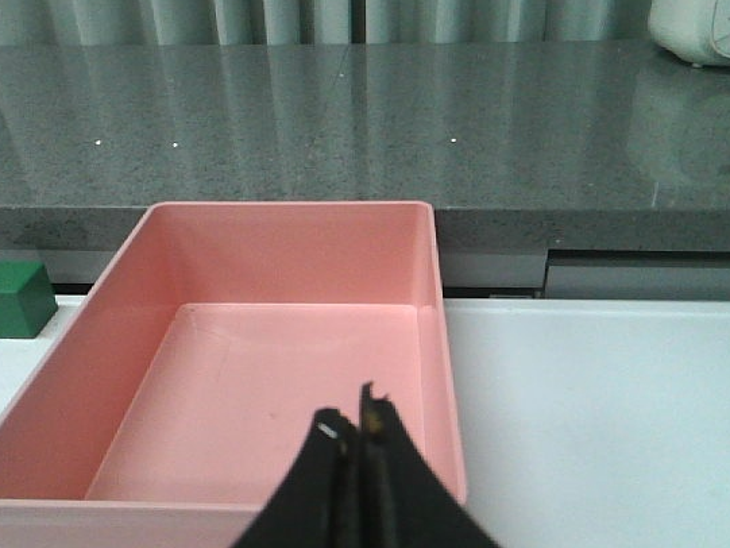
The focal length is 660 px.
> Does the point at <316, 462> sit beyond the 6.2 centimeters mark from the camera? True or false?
true
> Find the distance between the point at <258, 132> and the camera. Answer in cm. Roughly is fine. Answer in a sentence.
From where the picture was taken, the point at <258, 132> is about 73 centimeters away.
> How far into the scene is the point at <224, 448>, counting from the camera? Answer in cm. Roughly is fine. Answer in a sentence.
The camera sees the point at <224, 448> at a depth of 45 centimeters.
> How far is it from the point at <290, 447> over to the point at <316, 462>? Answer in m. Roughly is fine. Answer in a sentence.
Measured point to point, the point at <290, 447> and the point at <316, 462> are 0.38 meters apart.
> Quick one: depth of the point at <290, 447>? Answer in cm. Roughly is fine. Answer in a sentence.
The distance between the lens and the point at <290, 447> is 45 centimeters.
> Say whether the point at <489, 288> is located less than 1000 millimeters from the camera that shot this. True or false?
true
